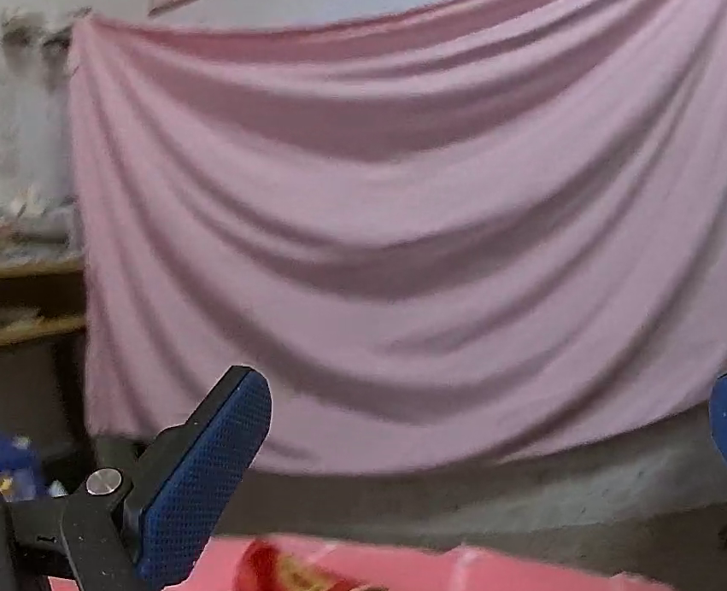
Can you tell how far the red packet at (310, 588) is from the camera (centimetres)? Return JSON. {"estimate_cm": 28}
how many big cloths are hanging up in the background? Just one.
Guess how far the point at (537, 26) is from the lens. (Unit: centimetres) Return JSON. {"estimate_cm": 88}
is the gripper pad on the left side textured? Yes, it's textured.
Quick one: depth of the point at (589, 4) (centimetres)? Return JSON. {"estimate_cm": 85}
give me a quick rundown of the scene A large pinkish cloth hangs in draped folds across the background, with some shelving at the left. A black gripper finger with a blue pad is in the lower left, and part of another blue pad shows at the right edge. At the bottom is a pink surface with a shiny red and yellow item on it.
